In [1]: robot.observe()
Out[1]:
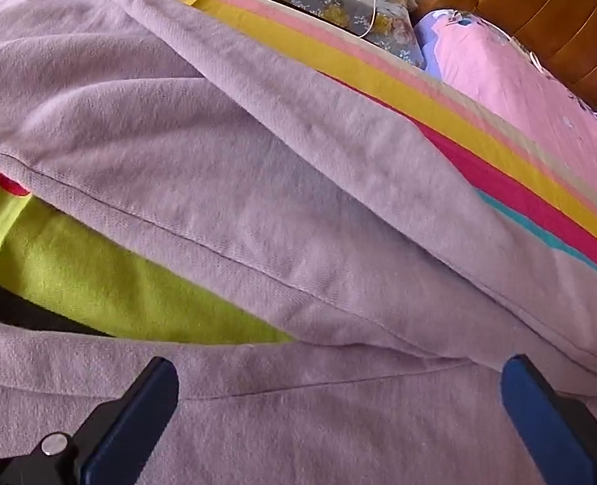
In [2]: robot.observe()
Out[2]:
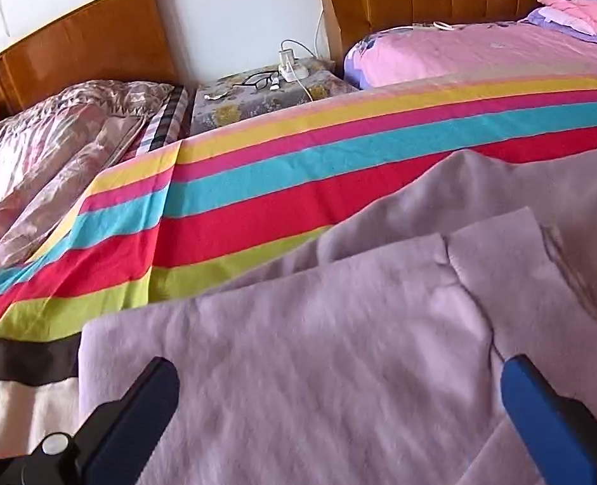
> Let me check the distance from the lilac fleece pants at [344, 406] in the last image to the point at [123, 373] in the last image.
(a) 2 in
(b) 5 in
(b)
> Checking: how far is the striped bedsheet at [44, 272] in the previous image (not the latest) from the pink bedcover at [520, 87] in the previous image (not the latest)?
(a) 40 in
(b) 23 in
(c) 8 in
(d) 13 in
(a)
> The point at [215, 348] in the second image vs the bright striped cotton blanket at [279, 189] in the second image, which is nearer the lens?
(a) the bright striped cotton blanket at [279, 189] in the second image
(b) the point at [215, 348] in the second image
(b)
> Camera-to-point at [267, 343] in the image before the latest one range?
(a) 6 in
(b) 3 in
(a)
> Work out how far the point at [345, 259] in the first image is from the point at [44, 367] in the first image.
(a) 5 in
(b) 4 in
(a)
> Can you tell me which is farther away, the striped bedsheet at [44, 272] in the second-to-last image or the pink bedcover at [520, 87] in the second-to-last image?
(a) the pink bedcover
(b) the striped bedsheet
(a)
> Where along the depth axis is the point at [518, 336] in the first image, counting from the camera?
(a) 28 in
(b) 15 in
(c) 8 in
(c)
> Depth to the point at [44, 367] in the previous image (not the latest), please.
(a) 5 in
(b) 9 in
(a)
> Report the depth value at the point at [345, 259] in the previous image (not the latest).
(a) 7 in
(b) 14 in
(a)
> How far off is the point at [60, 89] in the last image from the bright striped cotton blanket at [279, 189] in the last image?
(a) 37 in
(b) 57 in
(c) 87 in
(b)
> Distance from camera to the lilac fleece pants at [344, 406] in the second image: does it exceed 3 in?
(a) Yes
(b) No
(a)
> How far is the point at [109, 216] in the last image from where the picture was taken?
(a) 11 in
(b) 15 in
(b)
